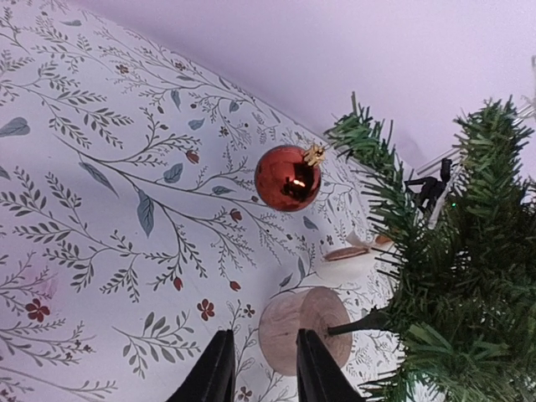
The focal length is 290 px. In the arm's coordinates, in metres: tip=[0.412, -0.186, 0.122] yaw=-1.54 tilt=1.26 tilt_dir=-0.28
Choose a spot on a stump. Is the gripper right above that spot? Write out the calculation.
Stump: pixel (315, 309)
Going straight down, the gripper lands at: (144, 355)
Error right in the image: about 0.124 m
Error up in the image: about 0.053 m
Image right, in the arm's axes = (cos(yaw), sin(yaw)) = (cos(-1.54), sin(-1.54)) = (0.031, -1.000)
Image up, in the arm's axes = (-sin(yaw), cos(yaw)) = (1.000, 0.031)
Move = error right * image right + error up * image up = 0.124 * (0.031, -1.000) + 0.053 * (1.000, 0.031) = (0.057, -0.122) m
Target = tip + move = (0.412, -0.186) + (0.057, -0.122) = (0.469, -0.308) m
Length of the move = sqrt(0.057^2 + (-0.122)^2) = 0.135 m
Lined up (within 0.02 m)? 0.135 >= 0.02, so no
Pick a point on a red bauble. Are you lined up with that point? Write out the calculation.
Red bauble: pixel (287, 183)
Going straight down, the gripper lands at: (144, 355)
Error right in the image: about 0.026 m
Error up in the image: about 0.098 m
Image right, in the arm's axes = (cos(yaw), sin(yaw)) = (cos(-1.54), sin(-1.54)) = (0.031, -1.000)
Image up, in the arm's axes = (-sin(yaw), cos(yaw)) = (1.000, 0.031)
Move = error right * image right + error up * image up = 0.026 * (0.031, -1.000) + 0.098 * (1.000, 0.031) = (0.099, -0.023) m
Target = tip + move = (0.412, -0.186) + (0.099, -0.023) = (0.511, -0.209) m
Length of the move = sqrt(0.099^2 + (-0.023)^2) = 0.102 m
Lined up (within 0.02 m)? 0.102 >= 0.02, so no
